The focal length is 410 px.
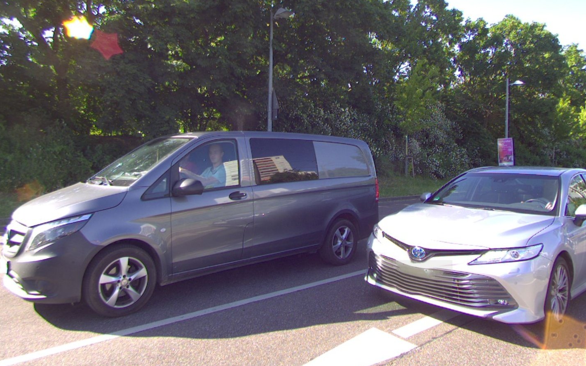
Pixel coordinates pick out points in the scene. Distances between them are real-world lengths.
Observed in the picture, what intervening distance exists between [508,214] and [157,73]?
38.1 ft

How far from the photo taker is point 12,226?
411 cm

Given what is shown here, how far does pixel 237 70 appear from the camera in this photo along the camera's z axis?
13.1 meters

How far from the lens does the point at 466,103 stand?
2961cm

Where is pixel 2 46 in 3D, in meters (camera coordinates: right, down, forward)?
(-8.00, -3.60, 10.79)

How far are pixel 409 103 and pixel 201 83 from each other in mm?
13086

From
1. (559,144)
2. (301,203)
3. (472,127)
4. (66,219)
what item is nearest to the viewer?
(66,219)

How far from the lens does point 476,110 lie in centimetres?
3264

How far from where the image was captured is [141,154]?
5567 mm

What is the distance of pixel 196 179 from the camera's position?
4.80 meters

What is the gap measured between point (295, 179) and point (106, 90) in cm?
841

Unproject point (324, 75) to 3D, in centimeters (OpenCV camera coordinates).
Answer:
(112, -372, 1457)

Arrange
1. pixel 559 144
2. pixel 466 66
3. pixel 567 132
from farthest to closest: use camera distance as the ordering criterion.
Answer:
pixel 559 144 → pixel 567 132 → pixel 466 66

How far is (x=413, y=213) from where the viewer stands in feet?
15.6

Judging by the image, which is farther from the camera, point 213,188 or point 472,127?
point 472,127

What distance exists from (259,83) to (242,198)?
10.9 meters

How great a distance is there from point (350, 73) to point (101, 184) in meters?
12.4

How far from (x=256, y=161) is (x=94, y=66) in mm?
8516

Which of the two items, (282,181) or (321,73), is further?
(321,73)

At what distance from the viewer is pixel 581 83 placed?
5054 cm

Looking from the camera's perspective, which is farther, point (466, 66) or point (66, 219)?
point (466, 66)

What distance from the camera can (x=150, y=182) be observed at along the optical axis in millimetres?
4167

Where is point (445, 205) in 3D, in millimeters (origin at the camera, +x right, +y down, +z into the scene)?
(1784, 247, 4888)
